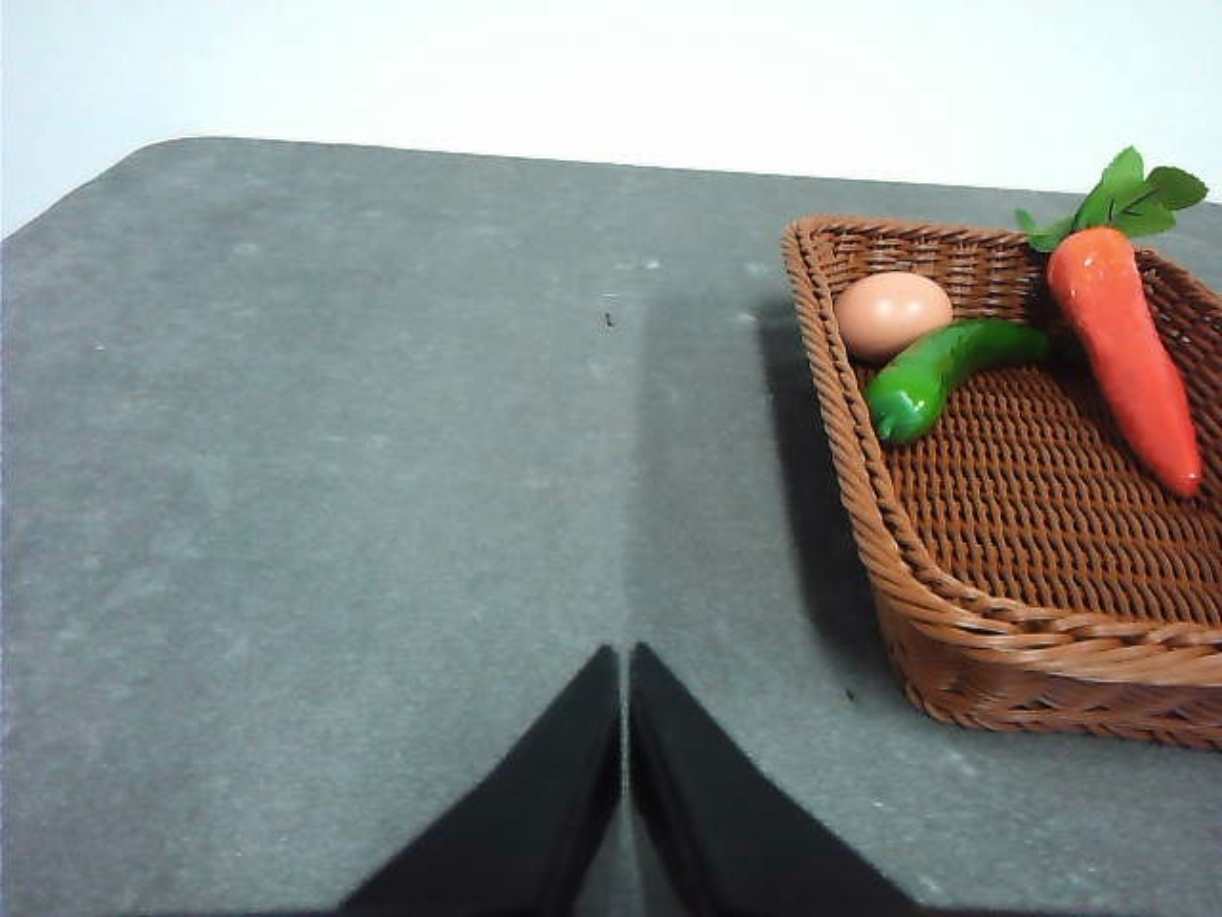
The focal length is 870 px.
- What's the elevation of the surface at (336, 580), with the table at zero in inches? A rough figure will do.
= 0
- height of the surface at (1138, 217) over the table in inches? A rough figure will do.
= 3
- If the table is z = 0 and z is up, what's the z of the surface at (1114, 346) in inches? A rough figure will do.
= 2
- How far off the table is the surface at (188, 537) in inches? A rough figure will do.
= 0
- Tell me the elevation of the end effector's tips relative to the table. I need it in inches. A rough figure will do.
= 4
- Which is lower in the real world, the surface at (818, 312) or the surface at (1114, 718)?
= surface at (1114, 718)
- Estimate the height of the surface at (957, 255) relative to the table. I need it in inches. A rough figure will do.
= 2
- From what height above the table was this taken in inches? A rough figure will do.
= 8
